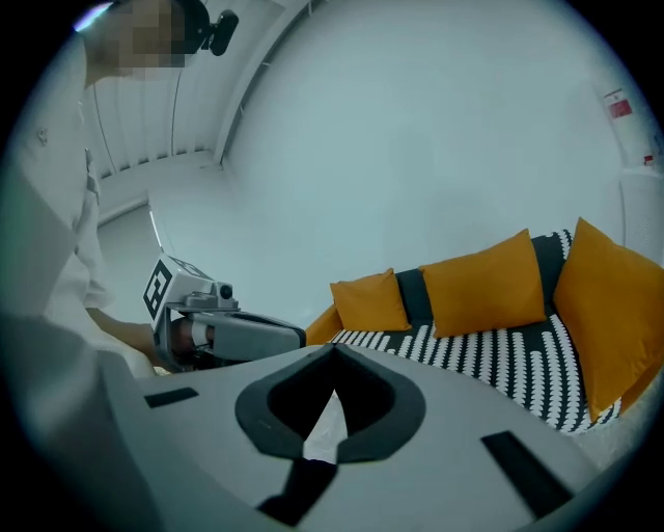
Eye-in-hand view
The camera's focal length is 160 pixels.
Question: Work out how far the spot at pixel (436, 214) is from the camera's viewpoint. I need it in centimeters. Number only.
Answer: 69.7

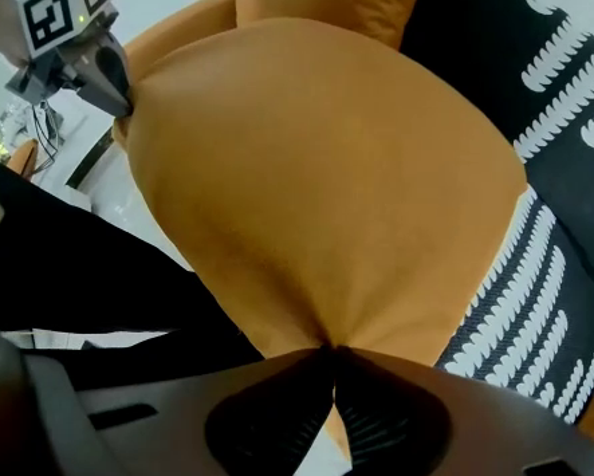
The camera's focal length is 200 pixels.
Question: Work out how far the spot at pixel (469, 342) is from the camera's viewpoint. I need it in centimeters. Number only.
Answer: 18.2

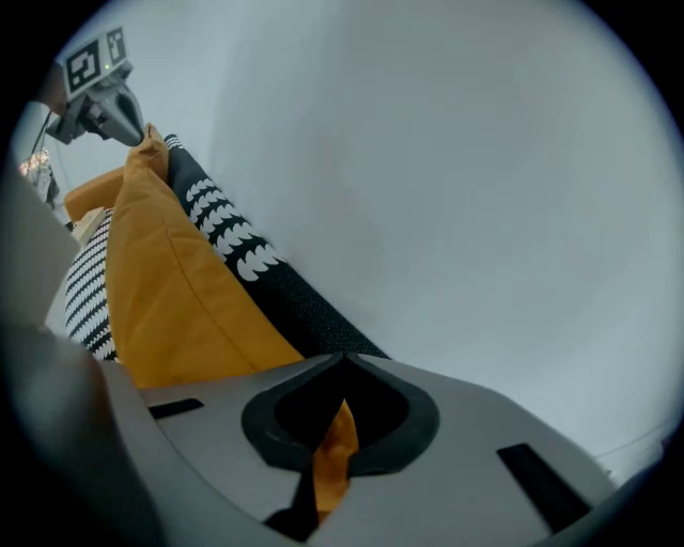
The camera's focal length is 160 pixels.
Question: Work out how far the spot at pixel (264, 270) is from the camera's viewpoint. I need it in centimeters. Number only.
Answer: 21.6

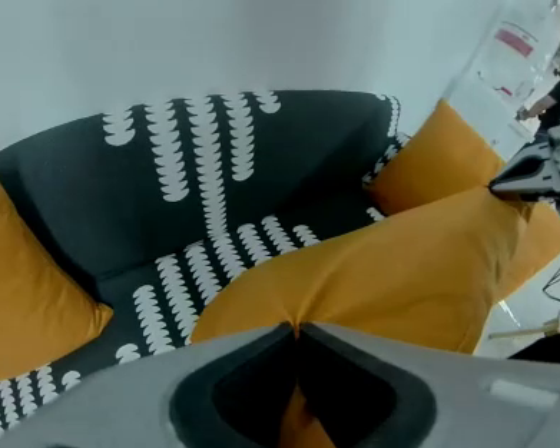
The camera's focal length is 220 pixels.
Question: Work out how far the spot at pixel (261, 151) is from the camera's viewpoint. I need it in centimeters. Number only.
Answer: 42.2

